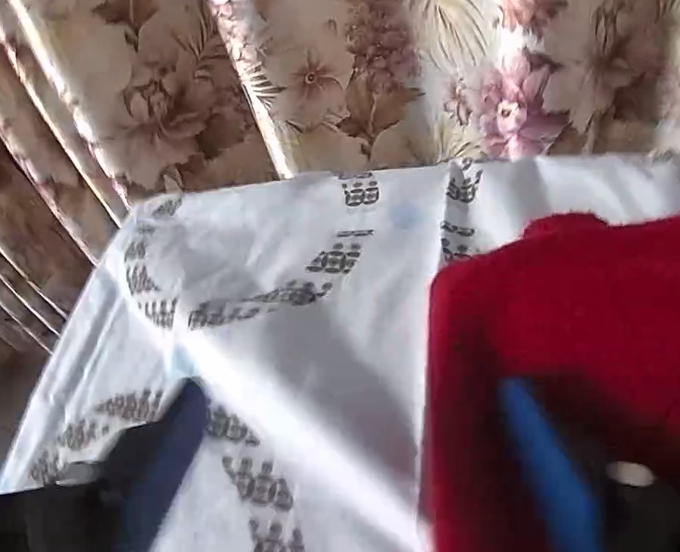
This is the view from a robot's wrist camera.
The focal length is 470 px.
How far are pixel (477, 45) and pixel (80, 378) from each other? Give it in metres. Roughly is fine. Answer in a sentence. Going straight from pixel (477, 45) to pixel (80, 378) covers 0.38 metres.
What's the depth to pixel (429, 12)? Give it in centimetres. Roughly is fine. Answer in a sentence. The distance between the lens and pixel (429, 12) is 37 centimetres.
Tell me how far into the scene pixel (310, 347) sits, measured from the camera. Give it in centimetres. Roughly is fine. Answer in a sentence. Seen from the camera, pixel (310, 347) lies at a depth of 20 centimetres.
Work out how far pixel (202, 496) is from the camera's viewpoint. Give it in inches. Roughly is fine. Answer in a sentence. Pixel (202, 496) appears at a camera distance of 7 inches.
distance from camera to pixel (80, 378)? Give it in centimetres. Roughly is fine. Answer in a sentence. Relative to the camera, pixel (80, 378) sits at a depth of 23 centimetres.
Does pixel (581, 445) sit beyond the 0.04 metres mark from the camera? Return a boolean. True
